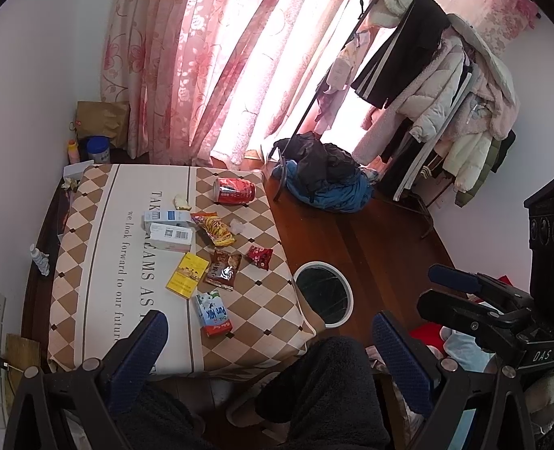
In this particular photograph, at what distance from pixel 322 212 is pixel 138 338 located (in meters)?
1.40

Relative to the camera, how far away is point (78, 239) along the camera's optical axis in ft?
1.21

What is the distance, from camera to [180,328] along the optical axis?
14.51 inches

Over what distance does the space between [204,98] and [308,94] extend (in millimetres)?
594

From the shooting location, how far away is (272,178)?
142.5 cm

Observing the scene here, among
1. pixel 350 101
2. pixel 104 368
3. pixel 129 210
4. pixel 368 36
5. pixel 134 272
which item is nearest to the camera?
pixel 104 368

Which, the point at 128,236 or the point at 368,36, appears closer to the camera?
the point at 128,236

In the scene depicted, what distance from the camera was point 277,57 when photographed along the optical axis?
0.90 meters

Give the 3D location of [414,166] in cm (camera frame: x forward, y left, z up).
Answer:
(141.1, -90.0, 39.1)

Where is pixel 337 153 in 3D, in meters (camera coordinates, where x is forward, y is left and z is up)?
(1.272, -0.325, 0.386)

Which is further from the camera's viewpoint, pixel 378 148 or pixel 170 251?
pixel 378 148

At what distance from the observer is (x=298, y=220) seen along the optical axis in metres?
1.31

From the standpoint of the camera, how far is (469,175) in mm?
1122

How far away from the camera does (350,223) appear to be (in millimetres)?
1487

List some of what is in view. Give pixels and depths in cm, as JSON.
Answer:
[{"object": "red can", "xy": [234, 191], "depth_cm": 56.9}, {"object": "clothes rack", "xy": [428, 67], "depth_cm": 108.3}, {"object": "brown wrapper", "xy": [223, 269], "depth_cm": 46.9}, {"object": "milk carton", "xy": [213, 314], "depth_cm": 39.6}, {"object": "checked cloth", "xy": [258, 313], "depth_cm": 44.5}, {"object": "paper bag", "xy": [99, 117], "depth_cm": 83.6}]

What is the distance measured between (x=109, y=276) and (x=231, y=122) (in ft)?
3.10

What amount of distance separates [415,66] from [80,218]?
175.0 cm

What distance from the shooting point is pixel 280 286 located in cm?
50.1
